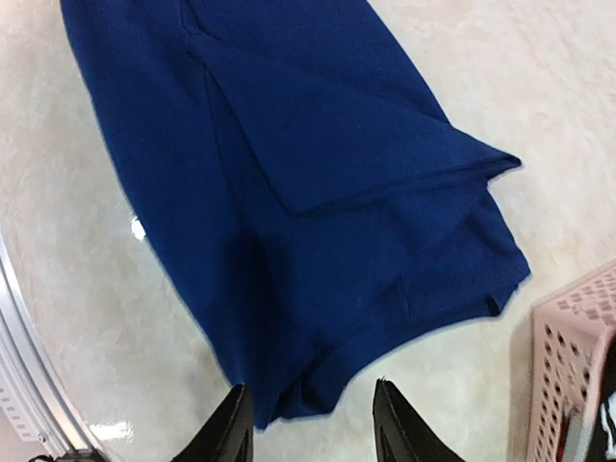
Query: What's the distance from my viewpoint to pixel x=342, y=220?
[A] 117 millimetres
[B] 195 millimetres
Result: [B] 195 millimetres
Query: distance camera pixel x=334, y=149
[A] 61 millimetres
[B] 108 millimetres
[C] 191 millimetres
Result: [C] 191 millimetres
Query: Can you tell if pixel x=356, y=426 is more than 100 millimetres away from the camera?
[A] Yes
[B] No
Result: [A] Yes
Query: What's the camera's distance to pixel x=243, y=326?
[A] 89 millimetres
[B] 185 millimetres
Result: [B] 185 millimetres
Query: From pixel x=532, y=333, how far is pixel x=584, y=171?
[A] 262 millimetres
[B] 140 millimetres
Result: [B] 140 millimetres
